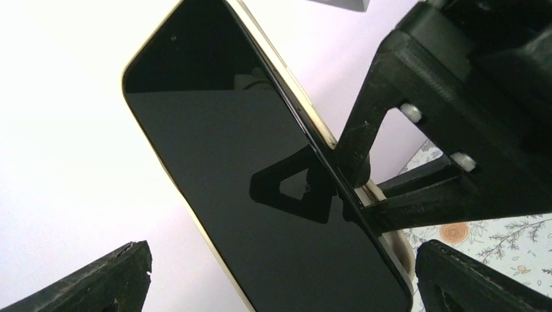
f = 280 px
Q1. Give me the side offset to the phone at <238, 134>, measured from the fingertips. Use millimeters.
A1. left: 18 mm

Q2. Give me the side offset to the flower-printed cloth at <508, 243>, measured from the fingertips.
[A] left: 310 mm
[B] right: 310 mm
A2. B

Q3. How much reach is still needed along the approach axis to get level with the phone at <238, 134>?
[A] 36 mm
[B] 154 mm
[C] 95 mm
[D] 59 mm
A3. A

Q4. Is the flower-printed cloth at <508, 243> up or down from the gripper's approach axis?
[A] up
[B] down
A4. B

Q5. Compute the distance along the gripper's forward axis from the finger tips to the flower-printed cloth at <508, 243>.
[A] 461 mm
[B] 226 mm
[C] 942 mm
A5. B

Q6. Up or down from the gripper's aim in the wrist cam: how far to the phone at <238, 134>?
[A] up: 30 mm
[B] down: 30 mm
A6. A

